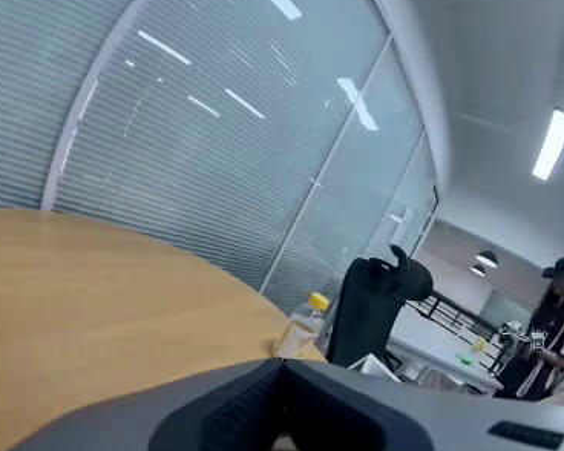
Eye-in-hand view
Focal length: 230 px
Tell me the distance from the viewpoint to the spot at pixel [446, 68]. Measure in centimeters. A rough figure will do. Answer in JSON.
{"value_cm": 187}
Not the pixel distance, the real one: how far is the spot at pixel [359, 138] from the spot at pixel [446, 68]? Measure in centimeters. A rough figure will do. Answer in JSON.
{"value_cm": 166}
If you stretched a string from the spot at pixel [236, 79] straight to the spot at pixel [144, 117], how long would it be? Measure in centimeters. A rough figure will do. Answer in JSON.
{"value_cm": 37}
